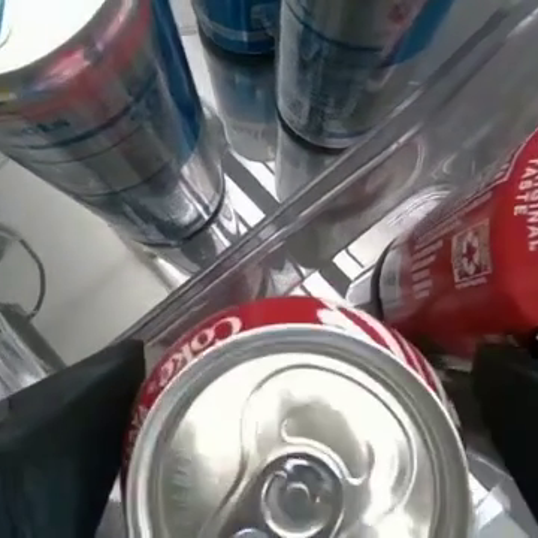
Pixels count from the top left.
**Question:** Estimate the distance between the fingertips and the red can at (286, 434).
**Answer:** 3.5 cm

